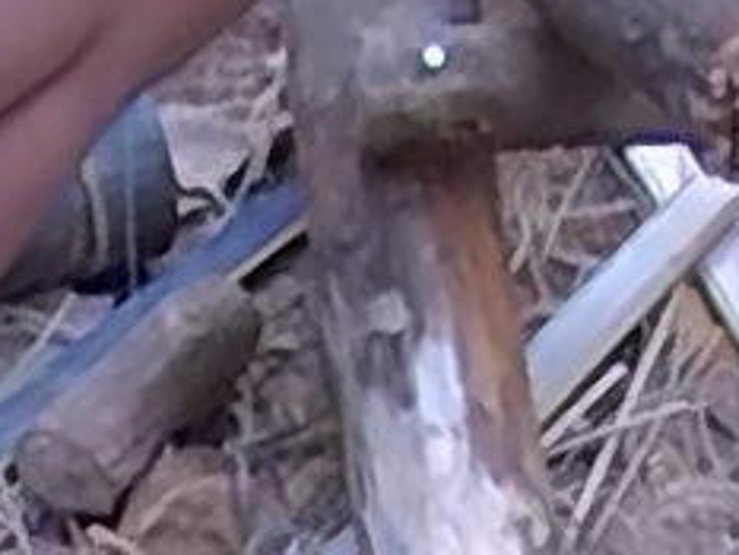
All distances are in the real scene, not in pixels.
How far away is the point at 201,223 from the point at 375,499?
317mm

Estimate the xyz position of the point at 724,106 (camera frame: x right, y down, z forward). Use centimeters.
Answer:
(7.4, -3.6, 42.5)

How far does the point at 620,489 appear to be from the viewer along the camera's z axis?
81.9 cm

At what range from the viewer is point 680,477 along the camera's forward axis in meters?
0.830

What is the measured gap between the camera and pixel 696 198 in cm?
93.7

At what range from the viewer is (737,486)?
83.5cm

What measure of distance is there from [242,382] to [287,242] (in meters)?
0.094

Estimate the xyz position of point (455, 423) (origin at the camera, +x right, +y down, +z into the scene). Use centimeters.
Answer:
(2.8, 4.8, 67.4)

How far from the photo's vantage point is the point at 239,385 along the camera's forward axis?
87.5cm

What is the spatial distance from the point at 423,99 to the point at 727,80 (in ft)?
0.823

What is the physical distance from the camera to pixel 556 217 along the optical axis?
1002 millimetres

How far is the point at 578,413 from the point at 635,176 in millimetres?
180

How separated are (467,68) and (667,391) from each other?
0.250 m

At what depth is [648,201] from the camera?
39.07 inches

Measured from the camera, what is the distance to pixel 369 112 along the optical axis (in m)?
0.675

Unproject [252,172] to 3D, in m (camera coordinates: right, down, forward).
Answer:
(-0.056, -0.050, 0.996)

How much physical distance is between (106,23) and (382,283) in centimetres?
21.5

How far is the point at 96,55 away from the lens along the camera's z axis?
0.496 m
